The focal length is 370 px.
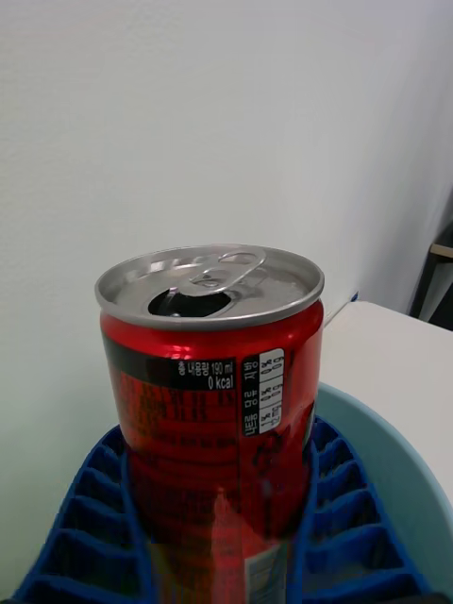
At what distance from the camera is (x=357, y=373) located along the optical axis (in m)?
0.532

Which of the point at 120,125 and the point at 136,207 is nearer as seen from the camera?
the point at 120,125

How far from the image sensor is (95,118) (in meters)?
0.217

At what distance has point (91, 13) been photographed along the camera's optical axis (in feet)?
0.642

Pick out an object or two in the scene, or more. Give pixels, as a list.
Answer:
- can (212, 396)

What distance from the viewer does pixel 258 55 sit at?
0.299 metres

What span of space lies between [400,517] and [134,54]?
0.295 metres

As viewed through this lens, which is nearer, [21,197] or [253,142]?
[21,197]

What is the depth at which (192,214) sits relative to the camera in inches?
12.00

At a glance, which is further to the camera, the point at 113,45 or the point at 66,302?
the point at 66,302

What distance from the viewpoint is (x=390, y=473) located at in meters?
0.190

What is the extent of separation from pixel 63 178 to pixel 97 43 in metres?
0.076

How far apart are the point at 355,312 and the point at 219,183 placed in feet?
1.410

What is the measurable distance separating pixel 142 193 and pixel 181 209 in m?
0.042

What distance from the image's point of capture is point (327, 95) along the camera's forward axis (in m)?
0.397

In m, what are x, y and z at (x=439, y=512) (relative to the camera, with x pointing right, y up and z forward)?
(0.093, -0.091, 0.159)

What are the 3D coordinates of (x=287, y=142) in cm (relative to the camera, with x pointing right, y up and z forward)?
(6.2, 16.2, 37.1)

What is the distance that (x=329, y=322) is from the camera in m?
0.636
